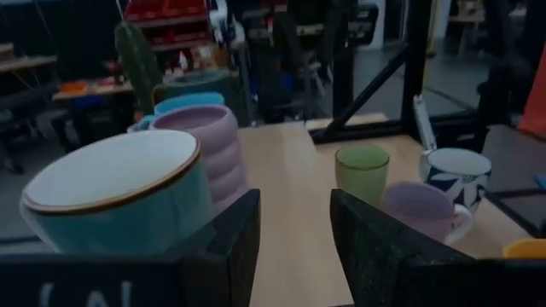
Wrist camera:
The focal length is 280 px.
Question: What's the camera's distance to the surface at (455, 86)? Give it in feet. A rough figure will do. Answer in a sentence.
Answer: In this image, the depth of the surface at (455, 86) is roughly 11 ft.

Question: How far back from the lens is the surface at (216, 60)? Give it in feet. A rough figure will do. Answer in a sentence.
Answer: The surface at (216, 60) lies at roughly 10 ft from the camera.

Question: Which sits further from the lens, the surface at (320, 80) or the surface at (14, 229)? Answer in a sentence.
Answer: For the surface at (14, 229) versus the surface at (320, 80), the deeper object is the surface at (320, 80).

